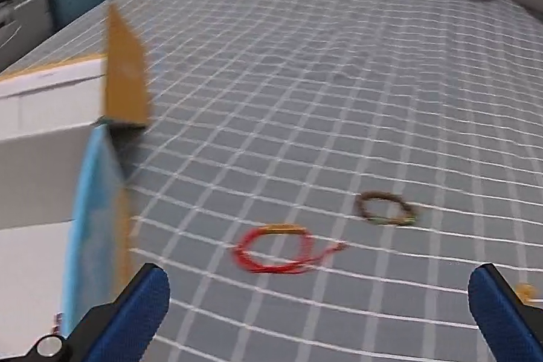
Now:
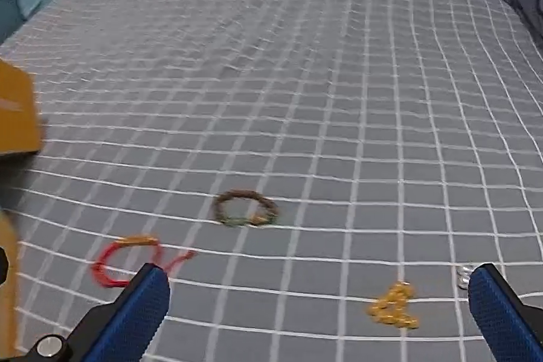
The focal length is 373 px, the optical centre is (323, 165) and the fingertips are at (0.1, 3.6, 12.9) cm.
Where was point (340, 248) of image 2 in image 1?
[474, 251]
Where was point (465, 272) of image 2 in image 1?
out of view
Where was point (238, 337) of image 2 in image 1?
[395, 325]
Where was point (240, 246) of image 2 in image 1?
[387, 243]
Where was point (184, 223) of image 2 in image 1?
[328, 217]
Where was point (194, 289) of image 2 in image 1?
[349, 280]
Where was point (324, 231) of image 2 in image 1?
[460, 236]
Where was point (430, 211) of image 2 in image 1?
[539, 228]
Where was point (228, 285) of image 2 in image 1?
[382, 277]
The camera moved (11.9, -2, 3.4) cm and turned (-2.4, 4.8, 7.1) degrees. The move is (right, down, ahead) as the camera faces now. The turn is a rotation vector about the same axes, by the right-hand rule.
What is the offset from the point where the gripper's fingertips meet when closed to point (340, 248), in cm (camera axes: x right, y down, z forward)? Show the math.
In image 1: (474, 251)
Lens distortion: too large to triangulate
Estimated depth ~ 33.7 cm
Right of the camera = (x - centre x) * depth / focal length = (340 - 323) * 33.7 / 373 = 1.5 cm
Down from the camera = (y - centre y) * depth / focal length = (248 - 165) * 33.7 / 373 = 7.5 cm
Offset = (right, down, depth) - fingertips = (1.5, 7.5, 33.7) - (0.1, 3.6, 12.9) = (1.4, 3.9, 20.8) cm
Would the fingertips close on that exact spot? no
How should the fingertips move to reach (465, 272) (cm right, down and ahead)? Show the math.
In image 1: out of view, so can't triangulate
Estimated depth ~ 30.8 cm
Right of the camera ~ 12.7 cm
Down from the camera ~ 9.6 cm
Offset = (right, down, depth) - fingertips = (12.7, 9.6, 30.8) - (0.1, 3.6, 12.9) = (12.6, 6.0, 17.9) cm
Would the fingertips close on that exact spot? no
